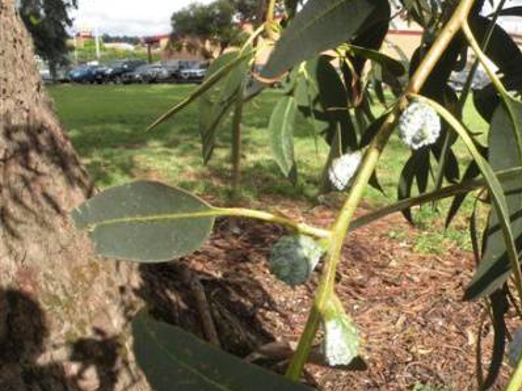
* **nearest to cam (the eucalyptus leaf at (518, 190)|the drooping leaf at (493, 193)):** the drooping leaf
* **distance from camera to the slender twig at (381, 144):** 69.6 cm
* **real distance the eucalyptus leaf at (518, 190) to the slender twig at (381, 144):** 14.9 cm
